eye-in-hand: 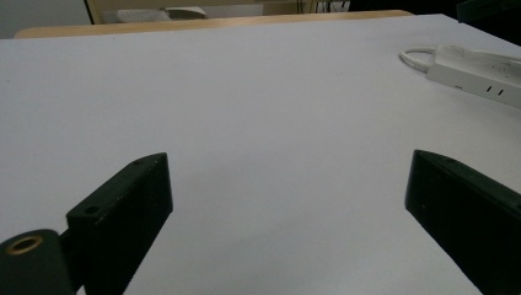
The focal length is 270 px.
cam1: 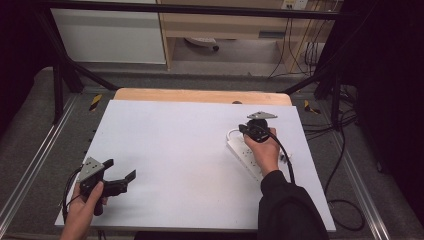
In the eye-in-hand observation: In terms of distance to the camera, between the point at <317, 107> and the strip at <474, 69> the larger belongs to the strip at <474, 69>.
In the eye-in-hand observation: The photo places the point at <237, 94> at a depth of 28.9 cm.
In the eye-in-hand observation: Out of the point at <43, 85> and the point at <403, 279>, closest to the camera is the point at <403, 279>.
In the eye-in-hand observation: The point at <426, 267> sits 16.7 cm from the camera.
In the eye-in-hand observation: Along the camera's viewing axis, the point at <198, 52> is 35.2 cm out.
